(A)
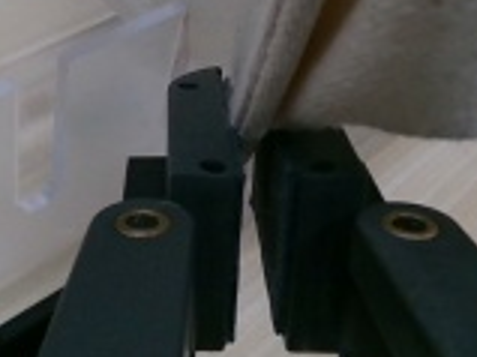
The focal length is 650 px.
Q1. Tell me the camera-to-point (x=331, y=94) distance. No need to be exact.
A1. 4 inches

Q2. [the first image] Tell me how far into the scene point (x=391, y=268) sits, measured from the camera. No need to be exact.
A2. 3 inches

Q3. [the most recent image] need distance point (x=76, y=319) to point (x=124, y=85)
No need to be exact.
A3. 3 inches

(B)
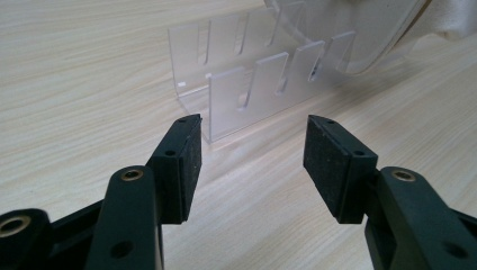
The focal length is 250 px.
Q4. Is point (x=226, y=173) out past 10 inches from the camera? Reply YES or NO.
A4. NO

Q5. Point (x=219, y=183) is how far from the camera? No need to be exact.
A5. 7 inches

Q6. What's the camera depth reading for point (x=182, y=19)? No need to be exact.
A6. 13 inches

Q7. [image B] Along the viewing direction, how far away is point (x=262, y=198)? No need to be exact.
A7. 7 inches

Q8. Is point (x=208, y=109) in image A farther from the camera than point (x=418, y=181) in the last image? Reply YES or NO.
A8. YES

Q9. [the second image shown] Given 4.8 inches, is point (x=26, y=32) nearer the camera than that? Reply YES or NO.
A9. NO

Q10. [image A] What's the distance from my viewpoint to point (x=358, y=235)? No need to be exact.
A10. 3 inches

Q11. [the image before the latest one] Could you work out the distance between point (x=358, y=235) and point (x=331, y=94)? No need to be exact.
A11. 1 inch

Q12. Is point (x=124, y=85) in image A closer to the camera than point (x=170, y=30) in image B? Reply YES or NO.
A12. YES

